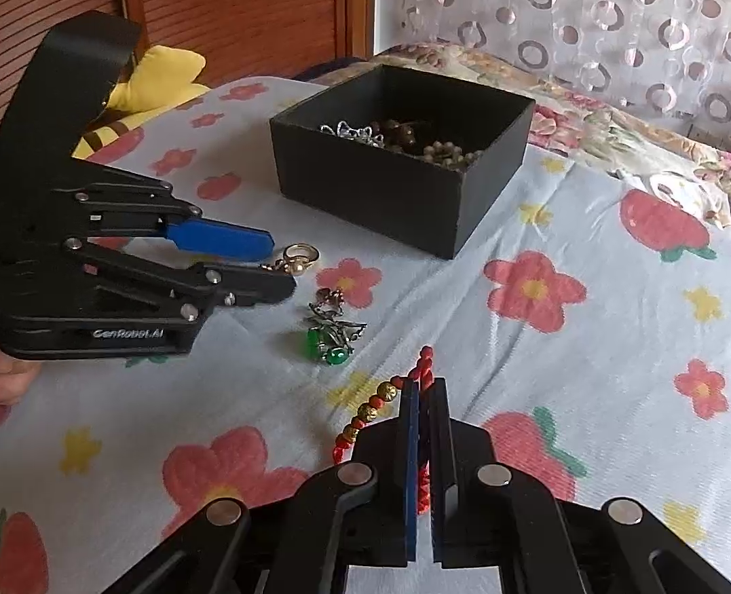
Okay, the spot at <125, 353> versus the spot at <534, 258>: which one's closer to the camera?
the spot at <125, 353>

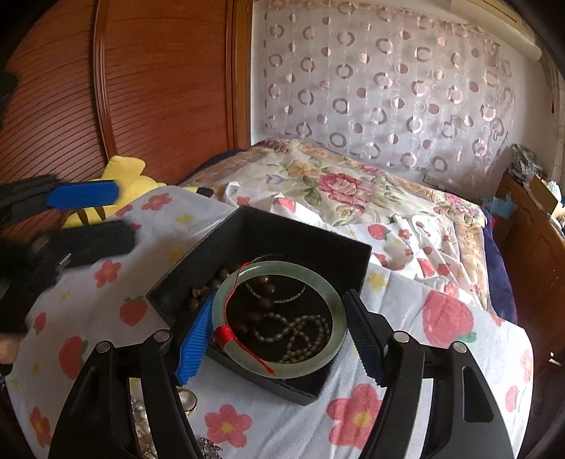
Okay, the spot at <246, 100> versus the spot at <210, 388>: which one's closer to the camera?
the spot at <210, 388>

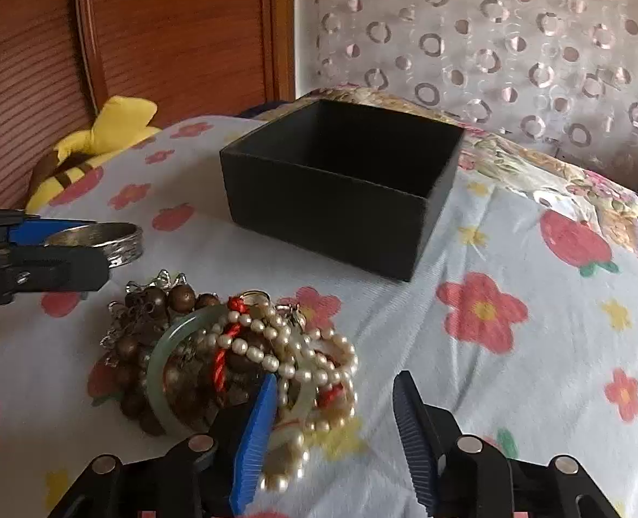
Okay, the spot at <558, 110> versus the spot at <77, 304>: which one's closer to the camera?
the spot at <77, 304>

